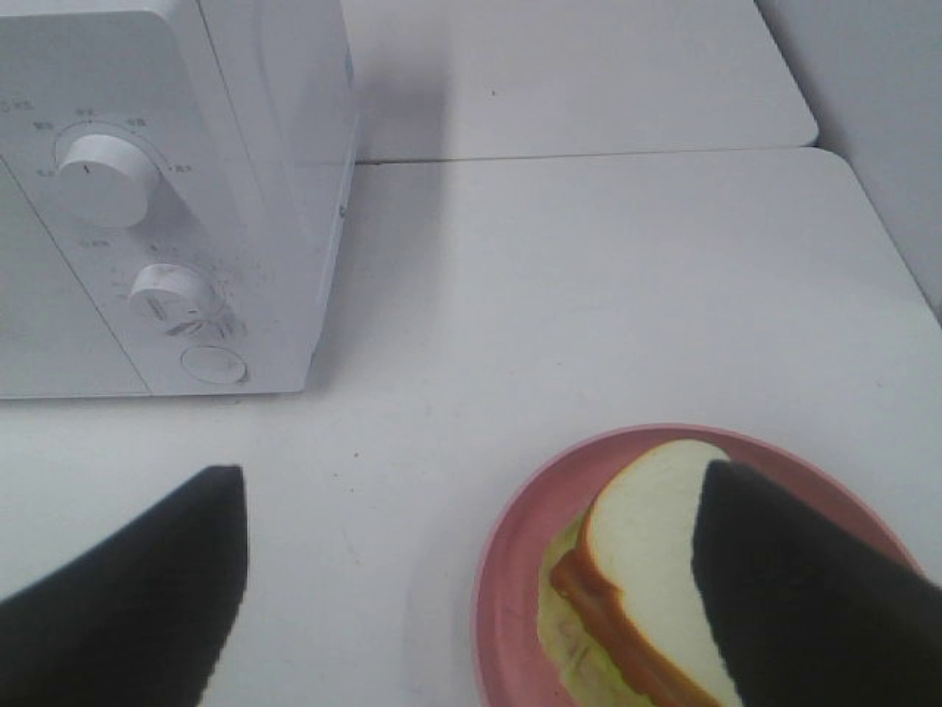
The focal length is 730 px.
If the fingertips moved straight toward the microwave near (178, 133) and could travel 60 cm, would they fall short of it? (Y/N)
N
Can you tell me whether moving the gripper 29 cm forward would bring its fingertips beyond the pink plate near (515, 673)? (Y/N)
Y
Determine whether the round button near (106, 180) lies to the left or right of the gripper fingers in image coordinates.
left
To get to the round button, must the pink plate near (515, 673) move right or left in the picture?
left
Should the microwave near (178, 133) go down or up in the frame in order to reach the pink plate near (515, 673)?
down
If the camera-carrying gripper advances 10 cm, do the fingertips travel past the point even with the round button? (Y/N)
N
